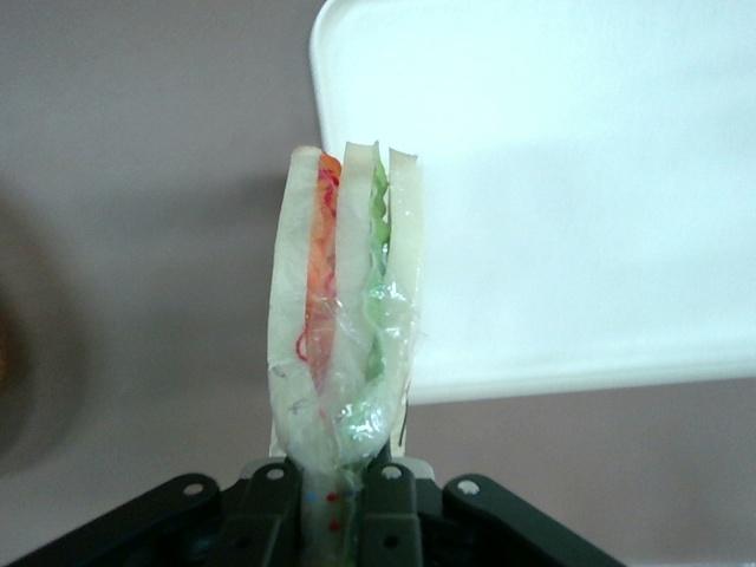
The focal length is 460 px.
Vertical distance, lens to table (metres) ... 0.30
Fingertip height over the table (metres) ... 0.16
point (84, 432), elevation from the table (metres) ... 0.00
